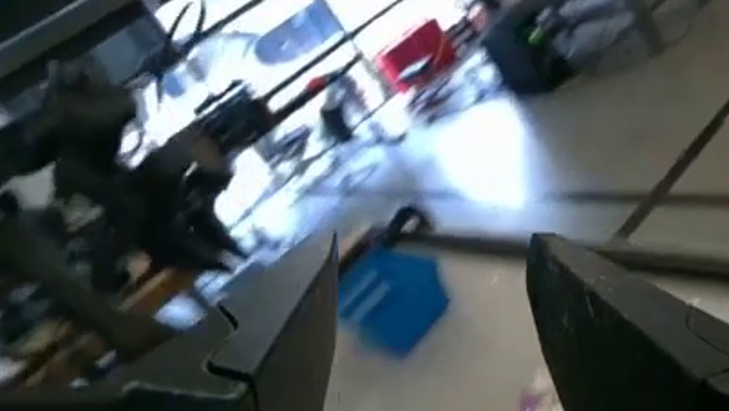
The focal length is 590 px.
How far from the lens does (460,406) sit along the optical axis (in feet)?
1.70

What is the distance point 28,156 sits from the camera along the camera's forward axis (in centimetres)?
58.6

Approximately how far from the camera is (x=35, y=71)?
157.05 inches

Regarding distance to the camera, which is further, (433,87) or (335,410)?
(433,87)

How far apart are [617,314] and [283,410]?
0.04 meters

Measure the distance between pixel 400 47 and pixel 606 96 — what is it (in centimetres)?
179.8

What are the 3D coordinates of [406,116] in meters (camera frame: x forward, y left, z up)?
(4.534, -0.327, 0.691)

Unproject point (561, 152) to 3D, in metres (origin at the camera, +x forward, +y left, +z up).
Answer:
(2.807, -0.959, 0.256)

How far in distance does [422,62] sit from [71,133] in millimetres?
4060

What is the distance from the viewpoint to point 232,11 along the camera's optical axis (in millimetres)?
4207

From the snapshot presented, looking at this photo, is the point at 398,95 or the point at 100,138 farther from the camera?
the point at 398,95

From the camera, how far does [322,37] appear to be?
4340mm

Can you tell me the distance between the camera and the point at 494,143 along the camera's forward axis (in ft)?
11.13

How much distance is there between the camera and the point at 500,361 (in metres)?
0.54

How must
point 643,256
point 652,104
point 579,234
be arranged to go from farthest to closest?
point 652,104, point 579,234, point 643,256

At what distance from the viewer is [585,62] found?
357.3 centimetres

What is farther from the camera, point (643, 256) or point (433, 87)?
point (433, 87)

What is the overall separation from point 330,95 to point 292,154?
52.1cm

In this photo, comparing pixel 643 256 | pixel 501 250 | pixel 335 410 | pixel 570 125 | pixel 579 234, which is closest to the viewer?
pixel 643 256

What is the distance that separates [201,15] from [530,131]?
247.4cm

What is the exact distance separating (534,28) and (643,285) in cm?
365.3

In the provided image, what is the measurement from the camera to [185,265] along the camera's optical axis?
0.59 m

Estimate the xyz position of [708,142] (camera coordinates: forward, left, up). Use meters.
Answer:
(2.191, -1.330, 0.244)
